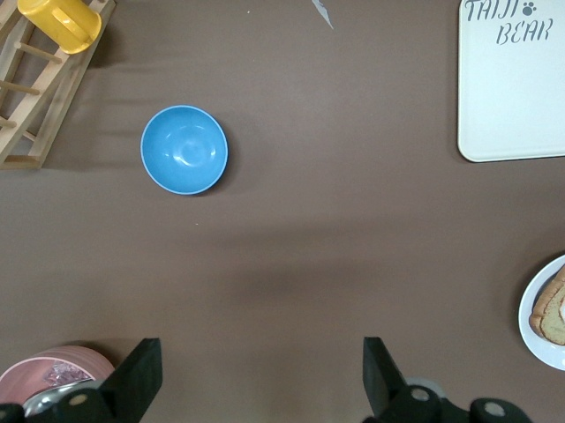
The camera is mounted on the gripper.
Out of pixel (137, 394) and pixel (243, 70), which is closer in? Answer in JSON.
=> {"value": "pixel (137, 394)"}
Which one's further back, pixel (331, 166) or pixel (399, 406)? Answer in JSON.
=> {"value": "pixel (331, 166)"}
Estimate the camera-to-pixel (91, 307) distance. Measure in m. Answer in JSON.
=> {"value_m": 0.626}
